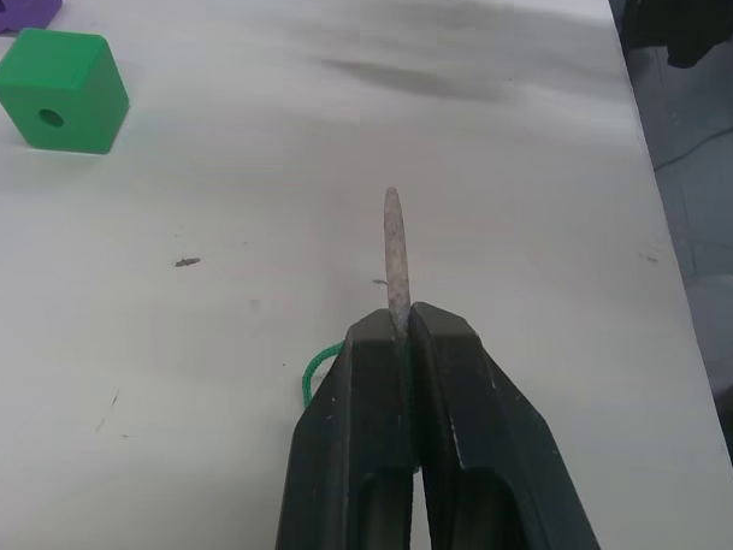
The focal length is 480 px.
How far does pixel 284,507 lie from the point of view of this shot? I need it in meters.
0.058 m

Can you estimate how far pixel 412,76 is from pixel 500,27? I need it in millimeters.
72 mm

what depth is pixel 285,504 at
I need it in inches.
2.3 in

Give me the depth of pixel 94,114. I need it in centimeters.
15.9 cm

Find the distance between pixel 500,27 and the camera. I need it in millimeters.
248 mm

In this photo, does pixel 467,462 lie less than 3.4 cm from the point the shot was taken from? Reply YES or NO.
NO

